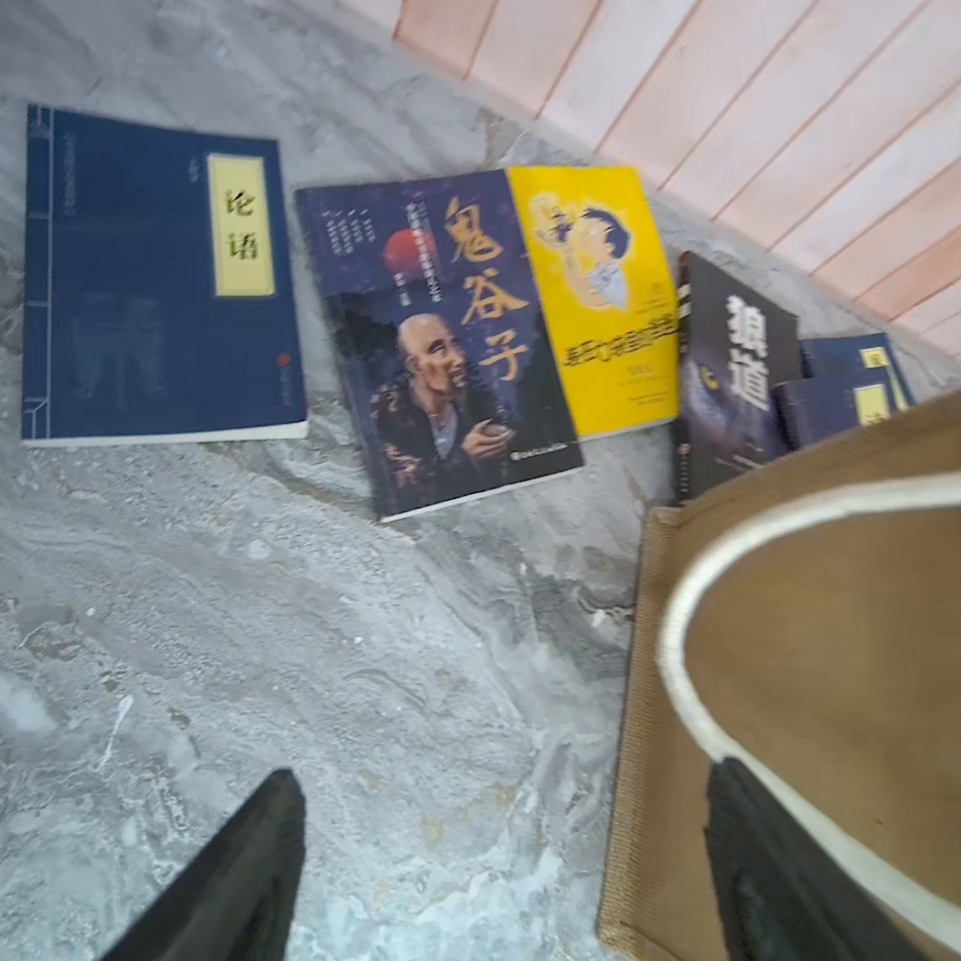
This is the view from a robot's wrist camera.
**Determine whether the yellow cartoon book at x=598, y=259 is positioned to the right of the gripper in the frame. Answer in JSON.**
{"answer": true}

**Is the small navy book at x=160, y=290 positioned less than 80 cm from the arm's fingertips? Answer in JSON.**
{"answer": true}

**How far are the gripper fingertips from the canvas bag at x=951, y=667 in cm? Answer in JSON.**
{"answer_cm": 21.0}

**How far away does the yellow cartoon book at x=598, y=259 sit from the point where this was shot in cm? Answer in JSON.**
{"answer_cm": 45.0}

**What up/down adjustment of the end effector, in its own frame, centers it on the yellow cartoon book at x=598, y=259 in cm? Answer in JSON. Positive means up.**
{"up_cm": 1.7}

